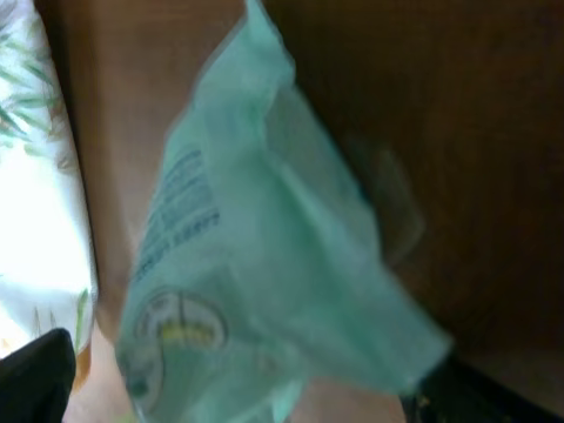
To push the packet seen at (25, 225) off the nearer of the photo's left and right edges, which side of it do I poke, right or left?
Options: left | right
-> right
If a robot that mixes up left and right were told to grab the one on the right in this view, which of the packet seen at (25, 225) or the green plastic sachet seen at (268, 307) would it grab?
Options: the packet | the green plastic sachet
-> the packet
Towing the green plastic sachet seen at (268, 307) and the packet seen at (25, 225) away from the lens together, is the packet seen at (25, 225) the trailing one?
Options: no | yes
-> no
